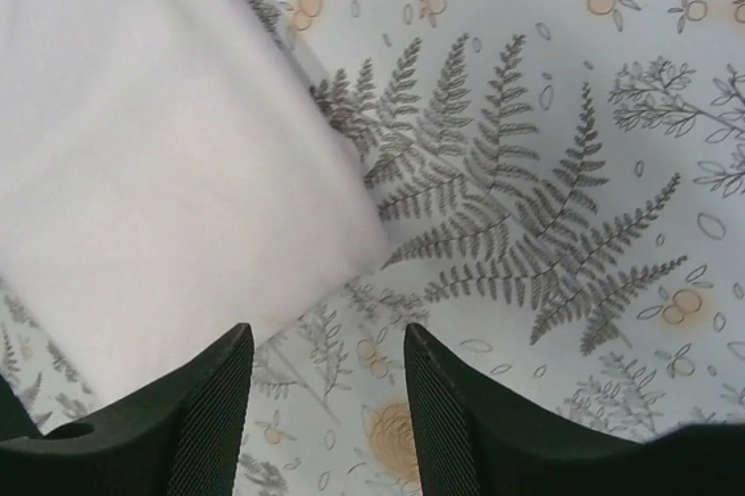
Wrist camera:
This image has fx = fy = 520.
Straight-line range from the fingertips to the white cloth near <126, 145>: 0.145 metres.
